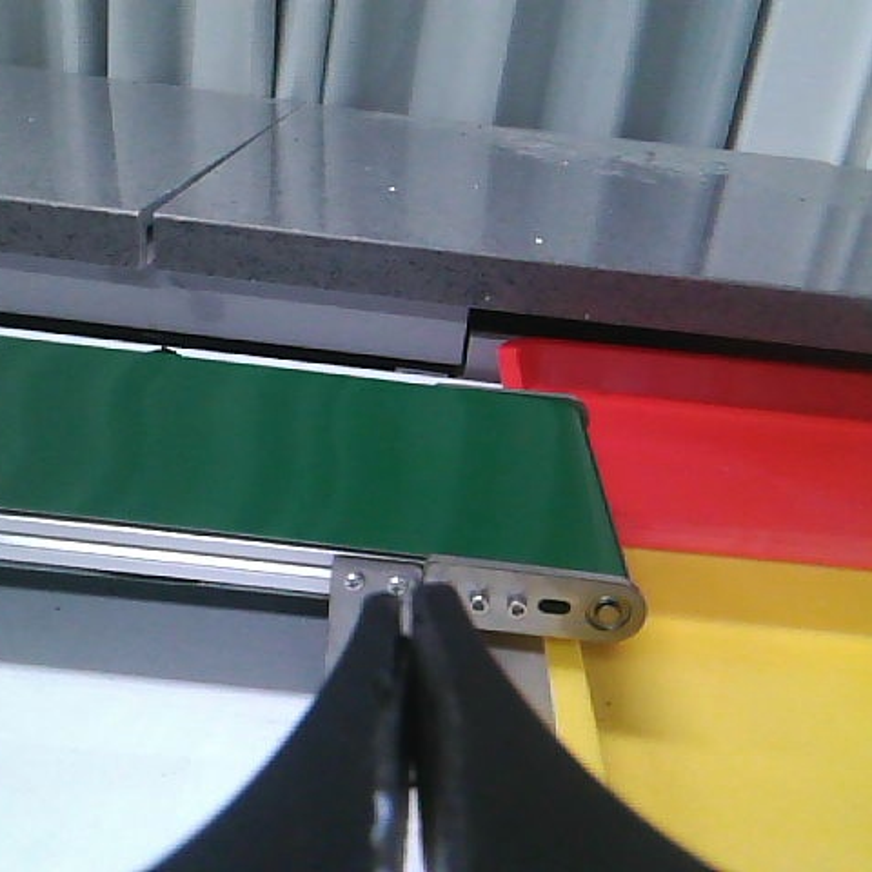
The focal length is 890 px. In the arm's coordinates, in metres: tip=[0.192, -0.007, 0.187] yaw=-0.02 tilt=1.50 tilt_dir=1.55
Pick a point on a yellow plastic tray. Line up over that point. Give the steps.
Yellow plastic tray: at (791, 718)
Where the gripper would land: below the image
Gap right in the image ≈ 0.163 m
Gap up in the image ≈ 0.187 m
Image right, in the arm's axes = (cos(yaw), sin(yaw)) = (cos(-0.02), sin(-0.02)) = (1.000, -0.020)
Image up, in the arm's axes = (-sin(yaw), cos(yaw)) = (0.020, 1.000)
Move = gap right · image right + gap up · image up = 0.163 · (1.000, -0.020) + 0.187 · (0.020, 1.000) = (0.167, 0.184) m
Goal = tip + move = (0.192, -0.007) + (0.167, 0.184) = (0.359, 0.177) m
Distance to move = √(0.167² + 0.184²) = 0.248 m
Already lined up (within 0.02 m)? 0.248 ≥ 0.02, so no
